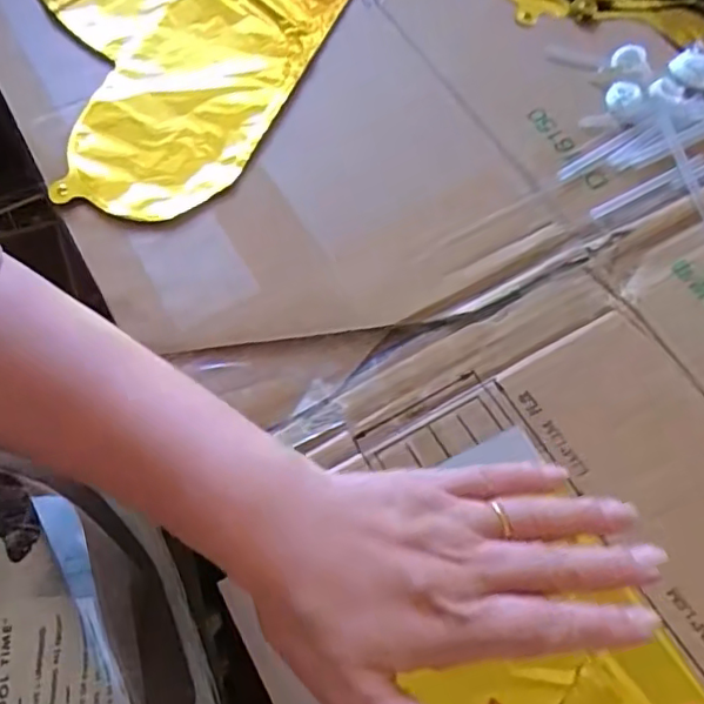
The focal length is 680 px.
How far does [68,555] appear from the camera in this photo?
13.58 inches

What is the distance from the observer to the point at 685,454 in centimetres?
36.8

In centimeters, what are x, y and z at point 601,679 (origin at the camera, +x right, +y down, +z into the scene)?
(10.1, 13.9, 31.9)

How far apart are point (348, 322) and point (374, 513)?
0.129 metres

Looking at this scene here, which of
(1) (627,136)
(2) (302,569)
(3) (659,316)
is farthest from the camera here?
(1) (627,136)

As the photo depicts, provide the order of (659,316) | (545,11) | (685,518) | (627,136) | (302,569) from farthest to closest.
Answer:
(545,11)
(627,136)
(659,316)
(685,518)
(302,569)

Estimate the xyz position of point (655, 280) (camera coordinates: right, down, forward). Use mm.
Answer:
(158, -39, 409)

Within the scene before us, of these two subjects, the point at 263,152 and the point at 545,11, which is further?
the point at 545,11

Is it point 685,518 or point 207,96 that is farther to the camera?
point 207,96

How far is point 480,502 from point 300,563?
0.087 metres

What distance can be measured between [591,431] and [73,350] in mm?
253

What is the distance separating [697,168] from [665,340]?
120 millimetres

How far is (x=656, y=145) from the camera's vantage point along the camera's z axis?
17.51 inches

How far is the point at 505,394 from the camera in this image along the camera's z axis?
1.222ft

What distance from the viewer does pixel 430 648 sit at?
257mm

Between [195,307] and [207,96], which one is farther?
[207,96]

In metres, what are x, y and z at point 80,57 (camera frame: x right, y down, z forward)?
(-0.178, -0.193, 0.418)

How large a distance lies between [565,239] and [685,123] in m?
0.116

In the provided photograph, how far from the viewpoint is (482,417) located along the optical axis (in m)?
0.366

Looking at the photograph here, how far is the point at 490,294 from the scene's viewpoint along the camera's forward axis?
0.392 metres

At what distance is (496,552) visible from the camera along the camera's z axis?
28.4cm

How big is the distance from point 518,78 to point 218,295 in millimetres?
244

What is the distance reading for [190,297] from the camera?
36.3cm
